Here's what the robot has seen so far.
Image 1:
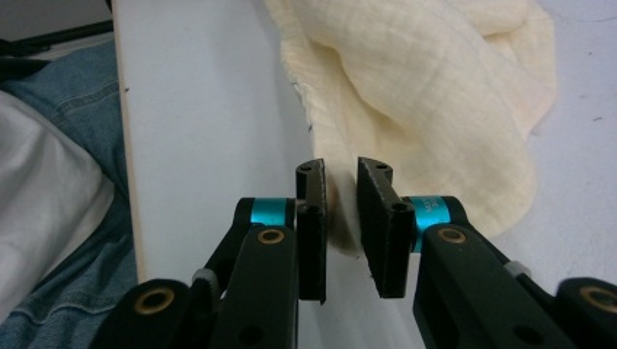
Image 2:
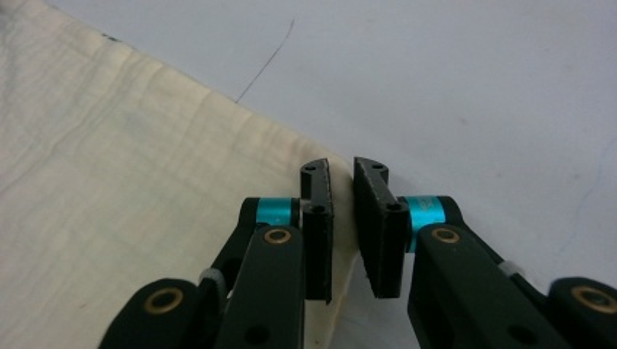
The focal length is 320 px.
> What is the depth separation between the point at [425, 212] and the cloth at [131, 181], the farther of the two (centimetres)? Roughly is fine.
The offset in depth of the cloth at [131, 181] relative to the point at [425, 212] is 6cm.
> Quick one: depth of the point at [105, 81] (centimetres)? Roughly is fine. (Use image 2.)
The range from the camera to the point at [105, 81] is 16cm.
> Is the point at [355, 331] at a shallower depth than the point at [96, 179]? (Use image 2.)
yes
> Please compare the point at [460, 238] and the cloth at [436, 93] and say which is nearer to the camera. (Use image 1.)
Between the point at [460, 238] and the cloth at [436, 93], the lens is nearest to the point at [460, 238].
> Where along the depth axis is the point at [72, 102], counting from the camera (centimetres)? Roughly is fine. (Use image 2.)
The range from the camera to the point at [72, 102] is 16cm.
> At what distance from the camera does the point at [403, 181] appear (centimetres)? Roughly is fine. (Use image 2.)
The point at [403, 181] is at a depth of 11cm.
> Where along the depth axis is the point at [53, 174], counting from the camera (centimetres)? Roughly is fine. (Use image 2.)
From the lens, the point at [53, 174] is about 14cm away.
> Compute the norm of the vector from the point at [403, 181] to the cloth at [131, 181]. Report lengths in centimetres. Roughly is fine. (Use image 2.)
Going straight from the point at [403, 181] to the cloth at [131, 181] covers 11cm.
